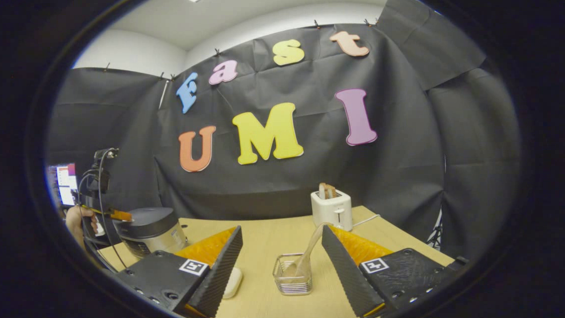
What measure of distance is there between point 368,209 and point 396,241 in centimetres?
35.2

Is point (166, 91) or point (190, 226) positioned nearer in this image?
point (190, 226)

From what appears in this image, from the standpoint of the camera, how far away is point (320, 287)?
25.3cm

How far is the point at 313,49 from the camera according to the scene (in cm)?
77.2

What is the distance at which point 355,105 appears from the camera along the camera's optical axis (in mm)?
691

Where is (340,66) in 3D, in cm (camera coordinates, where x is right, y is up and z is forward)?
(31.2, 56.5, 71.0)

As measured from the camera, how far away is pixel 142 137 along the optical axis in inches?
36.69

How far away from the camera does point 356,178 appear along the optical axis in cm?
72.4

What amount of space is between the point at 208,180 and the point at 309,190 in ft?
1.970

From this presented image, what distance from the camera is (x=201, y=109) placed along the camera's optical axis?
99.9cm

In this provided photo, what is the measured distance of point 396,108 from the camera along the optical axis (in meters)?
0.630

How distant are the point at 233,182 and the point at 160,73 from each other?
143.2 cm

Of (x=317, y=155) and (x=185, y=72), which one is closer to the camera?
(x=317, y=155)

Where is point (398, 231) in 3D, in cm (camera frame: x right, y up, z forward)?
(42.2, -28.5, 42.2)

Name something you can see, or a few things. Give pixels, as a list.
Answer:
- wooden spoon (308, 253)

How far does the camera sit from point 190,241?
0.586m

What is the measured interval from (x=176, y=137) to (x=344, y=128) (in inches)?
44.91

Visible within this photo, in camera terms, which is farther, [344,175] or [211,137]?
[211,137]
